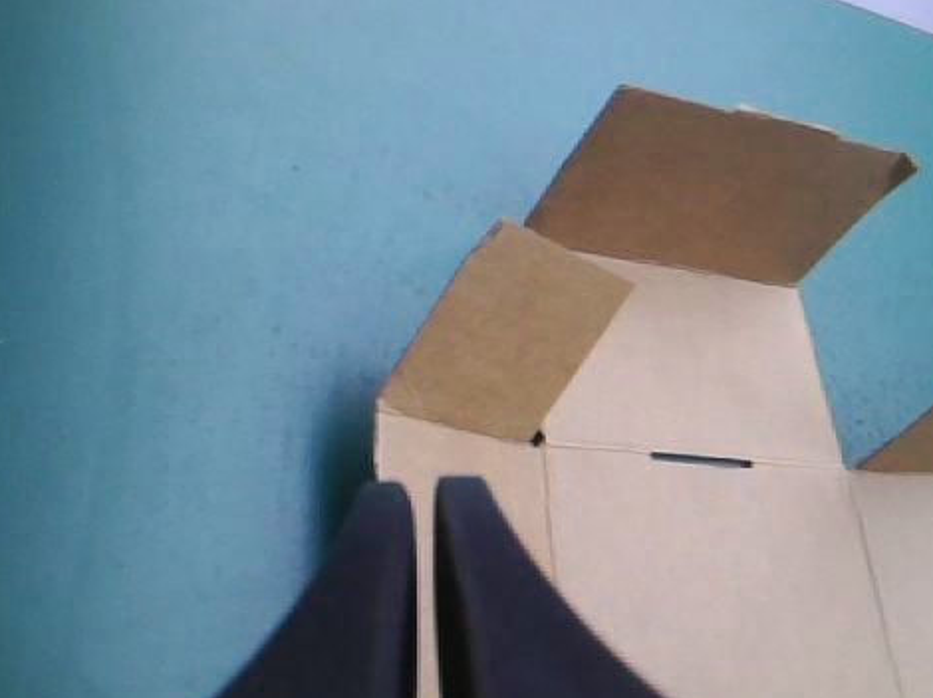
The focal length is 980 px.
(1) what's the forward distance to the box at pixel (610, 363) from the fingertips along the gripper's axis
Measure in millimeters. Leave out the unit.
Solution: 325
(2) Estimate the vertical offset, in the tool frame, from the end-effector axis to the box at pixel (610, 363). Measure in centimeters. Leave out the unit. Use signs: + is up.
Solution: -12.6
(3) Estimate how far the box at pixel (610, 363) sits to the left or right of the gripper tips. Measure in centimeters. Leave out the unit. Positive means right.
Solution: 9.5
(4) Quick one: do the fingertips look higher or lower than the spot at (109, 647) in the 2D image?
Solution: higher
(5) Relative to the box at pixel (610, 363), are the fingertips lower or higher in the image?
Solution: lower
